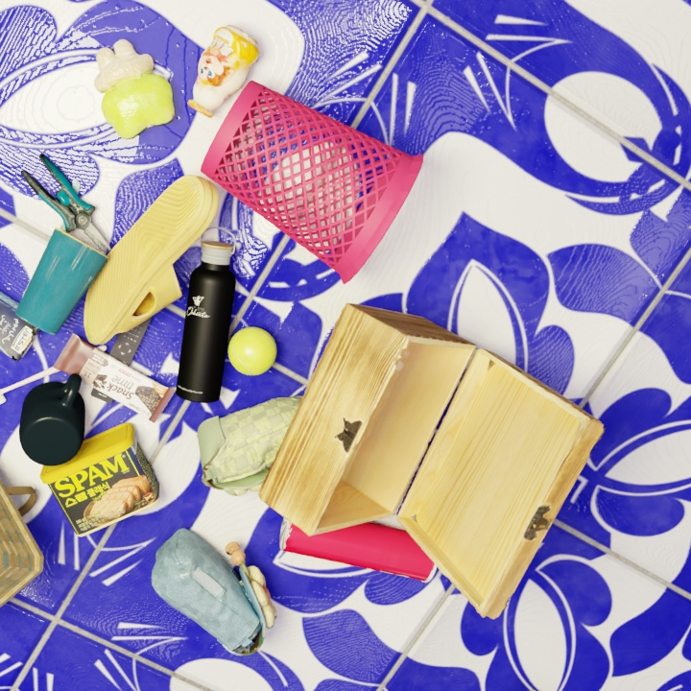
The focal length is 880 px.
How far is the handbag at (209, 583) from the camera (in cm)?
125.1
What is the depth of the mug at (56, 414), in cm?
116.7
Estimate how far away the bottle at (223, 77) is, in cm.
108.8
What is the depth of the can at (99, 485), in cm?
121.7
